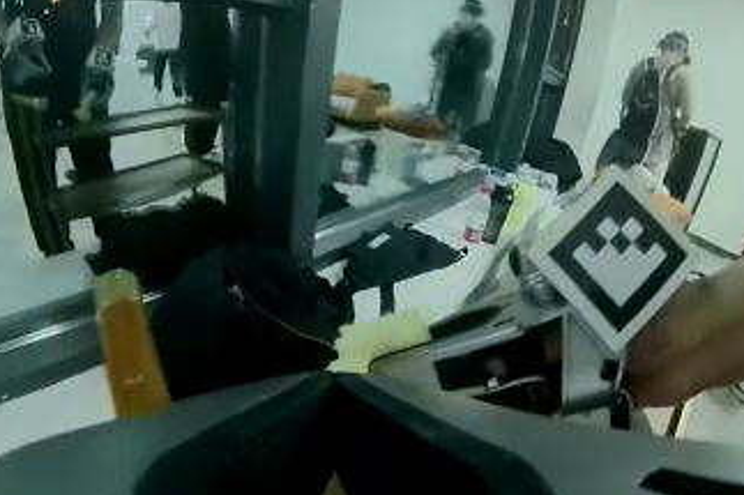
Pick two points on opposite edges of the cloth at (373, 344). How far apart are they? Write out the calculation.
Actual size ~ 6.2 cm
Edges: (338, 354), (429, 330)
Size in pixels = sqrt((429 - 338)**2 + (354 - 330)**2) = 94 px
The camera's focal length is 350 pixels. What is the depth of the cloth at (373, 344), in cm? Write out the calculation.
Depth = focal length * actual size / size in pixels = 350 * 6.2 / 94 = 23.1 cm
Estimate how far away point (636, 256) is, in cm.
12.8
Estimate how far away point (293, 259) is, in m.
0.69
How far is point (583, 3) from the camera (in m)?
1.97
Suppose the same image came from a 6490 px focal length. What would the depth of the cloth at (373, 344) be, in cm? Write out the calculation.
Depth = focal length * actual size / size in pixels = 6490 * 6.2 / 94 = 428.1 cm
